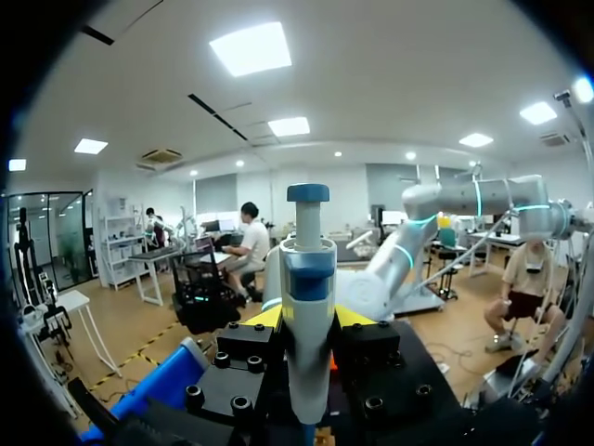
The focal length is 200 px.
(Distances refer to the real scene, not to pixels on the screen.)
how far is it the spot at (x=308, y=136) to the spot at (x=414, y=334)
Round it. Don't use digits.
Twelve feet.
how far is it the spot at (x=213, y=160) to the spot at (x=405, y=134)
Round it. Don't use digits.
Thirteen feet.
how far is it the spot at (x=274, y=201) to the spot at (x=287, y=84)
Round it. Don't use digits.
Twelve feet.
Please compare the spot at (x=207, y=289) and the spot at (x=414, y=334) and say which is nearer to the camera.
The spot at (x=414, y=334).
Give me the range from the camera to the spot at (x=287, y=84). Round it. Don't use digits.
Six feet.
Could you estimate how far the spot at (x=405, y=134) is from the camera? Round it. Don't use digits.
Ten feet.
